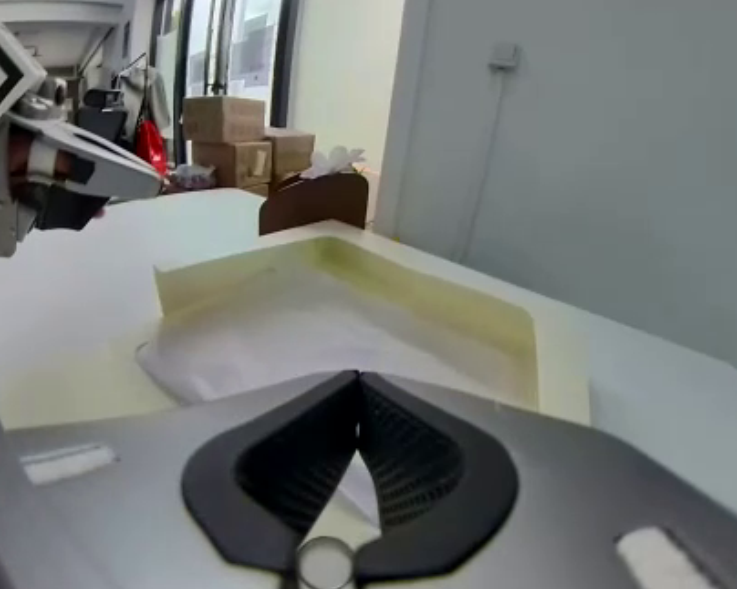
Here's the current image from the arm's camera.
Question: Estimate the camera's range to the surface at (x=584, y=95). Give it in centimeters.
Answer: The depth is 53.1 centimeters.

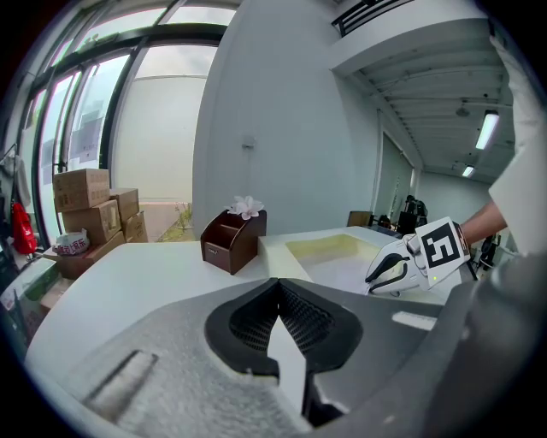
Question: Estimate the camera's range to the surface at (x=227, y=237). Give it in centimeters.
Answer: The depth is 30.5 centimeters.

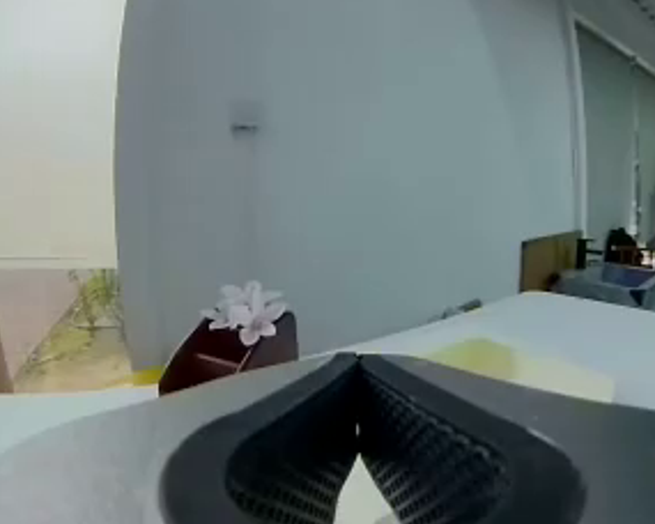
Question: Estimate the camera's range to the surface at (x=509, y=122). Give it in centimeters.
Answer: The depth is 140.2 centimeters.

